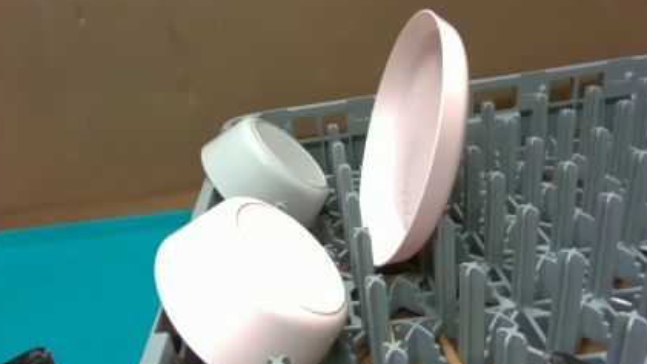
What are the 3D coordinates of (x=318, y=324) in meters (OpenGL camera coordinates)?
(-0.003, -0.071, -0.248)

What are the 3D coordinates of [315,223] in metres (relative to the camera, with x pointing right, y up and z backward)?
(-0.007, -0.037, -0.444)

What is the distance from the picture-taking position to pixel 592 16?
558 mm

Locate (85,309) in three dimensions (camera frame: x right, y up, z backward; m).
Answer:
(-0.210, -0.112, -0.424)

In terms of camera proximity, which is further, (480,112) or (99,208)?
(99,208)

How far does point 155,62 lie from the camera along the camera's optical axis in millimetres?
572

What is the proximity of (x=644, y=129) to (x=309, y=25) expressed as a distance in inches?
14.43

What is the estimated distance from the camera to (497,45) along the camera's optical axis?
571mm

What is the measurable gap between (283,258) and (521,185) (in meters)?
0.32

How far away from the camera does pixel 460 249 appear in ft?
1.29

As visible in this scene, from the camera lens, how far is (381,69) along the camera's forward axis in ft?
1.91

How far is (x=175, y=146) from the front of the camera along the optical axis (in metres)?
0.62

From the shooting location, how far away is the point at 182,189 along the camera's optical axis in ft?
2.10

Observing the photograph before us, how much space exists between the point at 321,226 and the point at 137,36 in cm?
31.5

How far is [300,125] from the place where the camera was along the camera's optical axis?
55.0 centimetres

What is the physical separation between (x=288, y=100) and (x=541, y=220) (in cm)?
30.5

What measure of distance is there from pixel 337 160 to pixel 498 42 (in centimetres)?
25.8

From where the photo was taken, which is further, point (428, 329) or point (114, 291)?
point (114, 291)

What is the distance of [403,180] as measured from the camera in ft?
1.27

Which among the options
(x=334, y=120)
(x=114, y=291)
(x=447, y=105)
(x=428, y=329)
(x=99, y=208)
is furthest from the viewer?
(x=99, y=208)

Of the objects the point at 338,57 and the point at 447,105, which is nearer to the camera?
the point at 447,105

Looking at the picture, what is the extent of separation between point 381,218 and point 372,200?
0.087 feet

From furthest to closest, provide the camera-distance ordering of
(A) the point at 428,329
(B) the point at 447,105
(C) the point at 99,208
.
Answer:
1. (C) the point at 99,208
2. (A) the point at 428,329
3. (B) the point at 447,105
